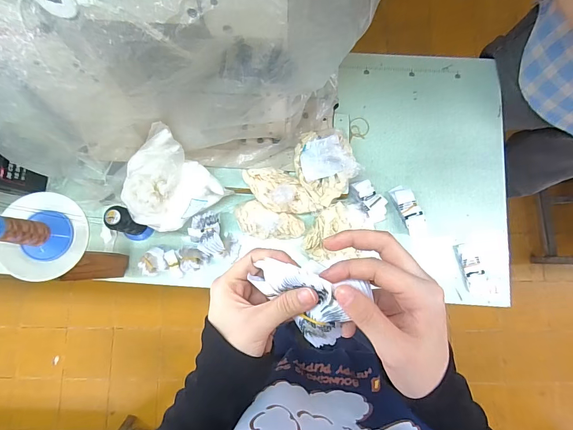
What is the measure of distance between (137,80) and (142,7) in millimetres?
94

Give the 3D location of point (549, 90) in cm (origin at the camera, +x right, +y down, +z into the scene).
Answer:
(48.1, -22.7, 62.3)

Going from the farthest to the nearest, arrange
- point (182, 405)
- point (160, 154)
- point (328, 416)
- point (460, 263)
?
point (460, 263)
point (160, 154)
point (328, 416)
point (182, 405)

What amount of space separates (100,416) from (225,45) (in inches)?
57.96

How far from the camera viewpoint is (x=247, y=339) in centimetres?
25.3

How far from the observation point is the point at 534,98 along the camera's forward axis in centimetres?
65.4

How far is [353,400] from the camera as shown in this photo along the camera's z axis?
32.0 centimetres

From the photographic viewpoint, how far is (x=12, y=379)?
1290mm

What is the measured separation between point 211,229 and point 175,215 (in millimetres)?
73

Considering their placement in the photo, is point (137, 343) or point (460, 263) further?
point (137, 343)

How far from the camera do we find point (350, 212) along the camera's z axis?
66.0 cm

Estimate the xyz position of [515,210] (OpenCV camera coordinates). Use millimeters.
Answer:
(964, -20, 1438)

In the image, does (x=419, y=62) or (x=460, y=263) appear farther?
(x=419, y=62)

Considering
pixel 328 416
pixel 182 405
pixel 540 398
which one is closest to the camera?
pixel 182 405

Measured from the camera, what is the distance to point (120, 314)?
53.05 inches

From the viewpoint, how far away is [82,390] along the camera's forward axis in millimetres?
1309

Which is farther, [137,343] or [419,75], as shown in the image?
[137,343]

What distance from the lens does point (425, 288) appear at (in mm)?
232

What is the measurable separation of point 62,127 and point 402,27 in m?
1.536

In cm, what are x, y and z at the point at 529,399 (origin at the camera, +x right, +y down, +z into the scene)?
(93.0, 70.9, 132.2)

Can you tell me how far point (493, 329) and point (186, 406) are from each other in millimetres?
1417

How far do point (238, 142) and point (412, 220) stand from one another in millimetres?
385

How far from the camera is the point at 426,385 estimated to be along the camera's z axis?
0.757ft
